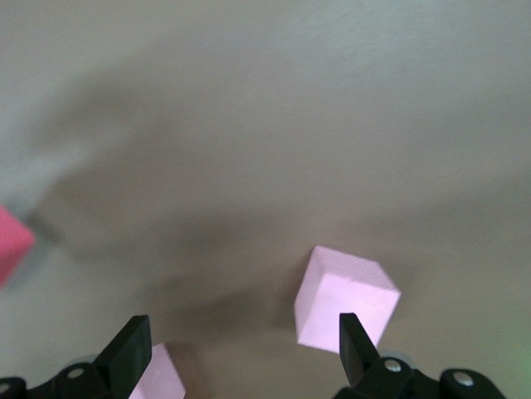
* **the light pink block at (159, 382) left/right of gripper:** Left.
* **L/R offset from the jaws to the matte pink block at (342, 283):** Right 6.8 cm.
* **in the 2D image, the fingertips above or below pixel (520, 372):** Above.
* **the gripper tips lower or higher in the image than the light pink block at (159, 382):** Higher.
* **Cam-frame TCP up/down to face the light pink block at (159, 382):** Down.
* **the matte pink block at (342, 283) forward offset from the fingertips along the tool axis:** 7.5 cm.
